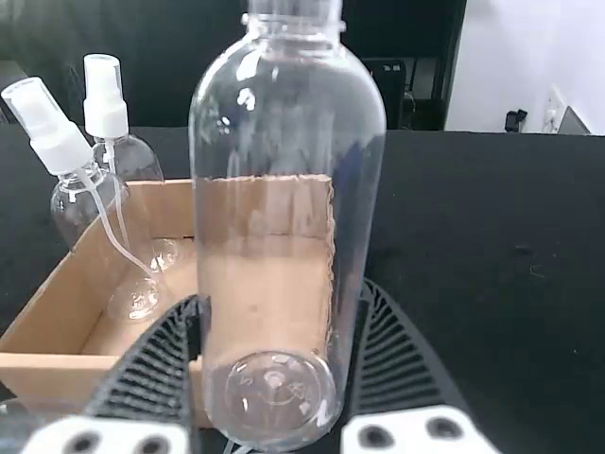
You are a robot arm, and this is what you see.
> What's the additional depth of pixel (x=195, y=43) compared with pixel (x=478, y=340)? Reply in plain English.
By about 44.1 centimetres.
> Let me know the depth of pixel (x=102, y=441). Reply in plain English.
Around 7.4 centimetres.
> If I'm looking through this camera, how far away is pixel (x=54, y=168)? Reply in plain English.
About 22.0 centimetres from the camera.
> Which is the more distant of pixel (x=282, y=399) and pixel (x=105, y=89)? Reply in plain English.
Pixel (x=105, y=89).
